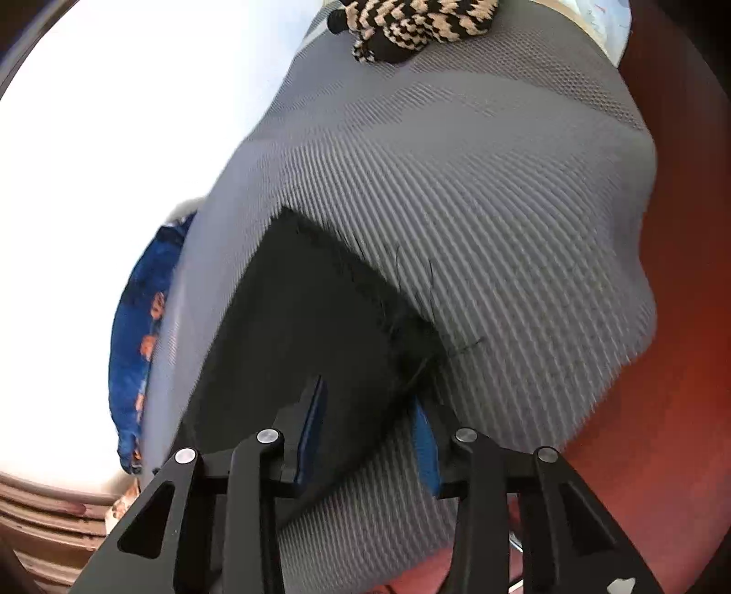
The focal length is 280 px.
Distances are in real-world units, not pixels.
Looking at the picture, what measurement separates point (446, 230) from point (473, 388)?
78 mm

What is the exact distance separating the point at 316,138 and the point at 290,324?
197 mm

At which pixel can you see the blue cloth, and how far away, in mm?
[136, 329], 448 mm

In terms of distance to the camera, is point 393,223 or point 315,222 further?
point 315,222

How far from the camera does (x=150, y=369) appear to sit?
504 millimetres

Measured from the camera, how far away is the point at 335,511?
0.433 feet

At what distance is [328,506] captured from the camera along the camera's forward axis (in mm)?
136

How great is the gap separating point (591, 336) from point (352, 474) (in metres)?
0.13

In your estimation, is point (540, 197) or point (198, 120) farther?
point (198, 120)

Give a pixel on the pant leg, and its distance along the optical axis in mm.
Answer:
(301, 329), 165 mm

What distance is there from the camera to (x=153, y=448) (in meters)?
0.45

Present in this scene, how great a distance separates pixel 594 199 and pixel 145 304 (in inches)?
25.30

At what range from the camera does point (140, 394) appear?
1.667 feet

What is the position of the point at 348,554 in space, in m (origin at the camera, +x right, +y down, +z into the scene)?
(-0.009, 0.140, 0.118)

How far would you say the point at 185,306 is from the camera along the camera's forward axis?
36.9 cm

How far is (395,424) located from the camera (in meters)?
0.12

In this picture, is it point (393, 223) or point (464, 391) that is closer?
point (464, 391)

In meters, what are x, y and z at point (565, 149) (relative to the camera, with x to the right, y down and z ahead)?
(0.103, -0.083, 0.100)

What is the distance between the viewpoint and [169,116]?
34.2cm

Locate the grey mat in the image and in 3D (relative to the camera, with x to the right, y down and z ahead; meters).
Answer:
(480, 205), at (0.058, -0.053, 0.126)
